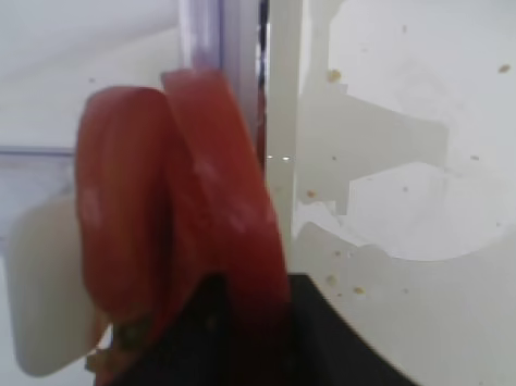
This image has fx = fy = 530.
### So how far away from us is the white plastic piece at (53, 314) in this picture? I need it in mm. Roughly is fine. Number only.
109

